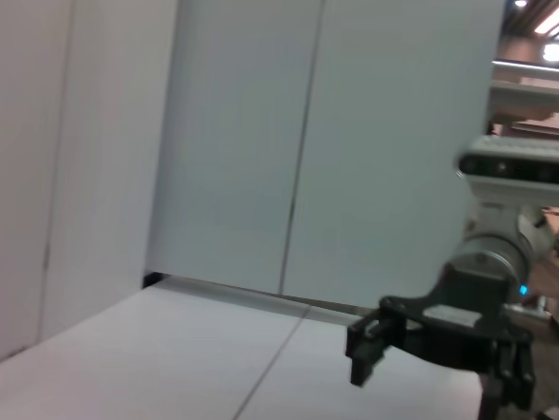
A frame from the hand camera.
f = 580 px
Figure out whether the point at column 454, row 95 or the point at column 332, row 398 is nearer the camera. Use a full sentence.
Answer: Depth-wise, of the point at column 332, row 398 and the point at column 454, row 95, the nearer is the point at column 332, row 398.
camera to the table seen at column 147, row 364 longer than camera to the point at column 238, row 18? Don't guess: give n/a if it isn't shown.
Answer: No
